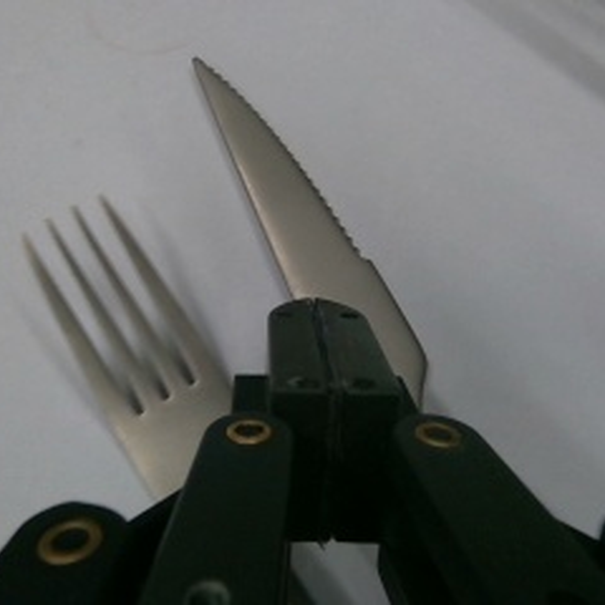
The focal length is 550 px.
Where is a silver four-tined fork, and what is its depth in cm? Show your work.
Position in the image: (162, 399)
Edges: (84, 371), (185, 315)
Span in the image = √((185 - 84)² + (371 - 315)²) = 115 px
Physical span ≈ 2.4 cm
Distance from the camera = focal length · physical span / span in the image = 550 · 2.4 / 115 = 11.5 cm
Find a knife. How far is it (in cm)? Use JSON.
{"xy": [326, 270], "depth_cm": 10.6}
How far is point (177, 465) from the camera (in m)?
0.098
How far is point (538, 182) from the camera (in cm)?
12.6
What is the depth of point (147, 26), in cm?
15.2
